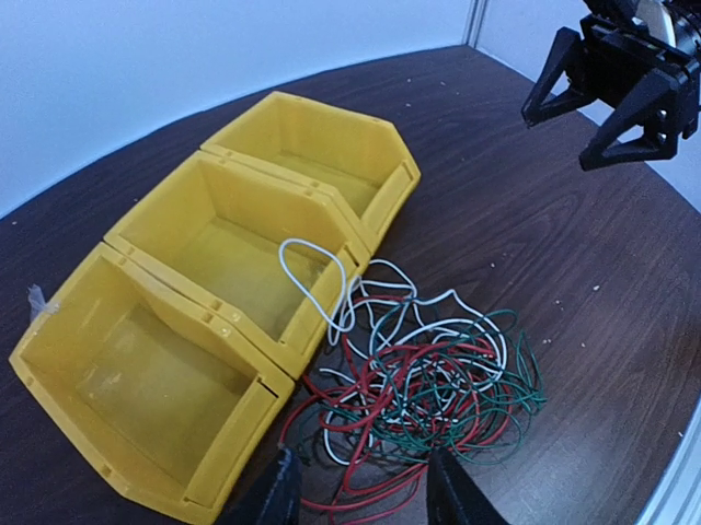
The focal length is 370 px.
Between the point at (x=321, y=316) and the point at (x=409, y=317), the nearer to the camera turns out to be the point at (x=321, y=316).
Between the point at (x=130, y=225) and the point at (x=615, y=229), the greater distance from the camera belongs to the point at (x=615, y=229).
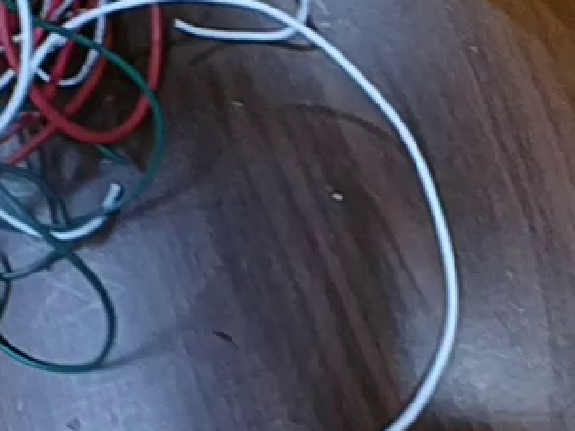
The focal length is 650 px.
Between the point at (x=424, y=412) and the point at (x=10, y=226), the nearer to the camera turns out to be the point at (x=424, y=412).
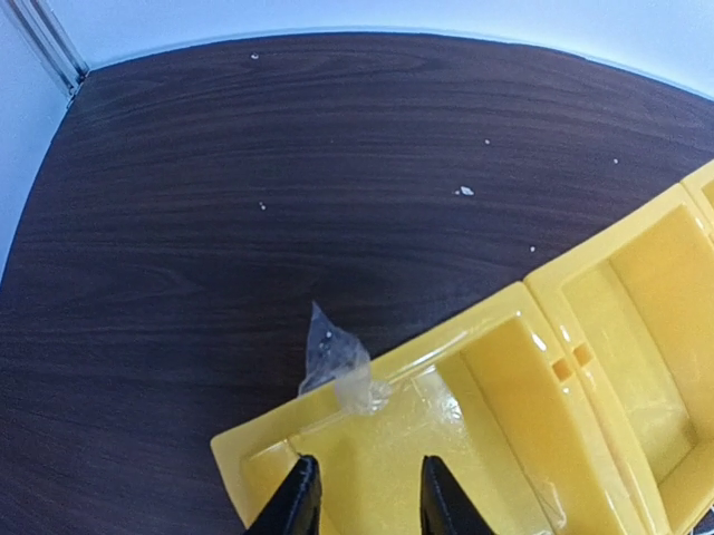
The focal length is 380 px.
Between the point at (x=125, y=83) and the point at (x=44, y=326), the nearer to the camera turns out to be the point at (x=44, y=326).
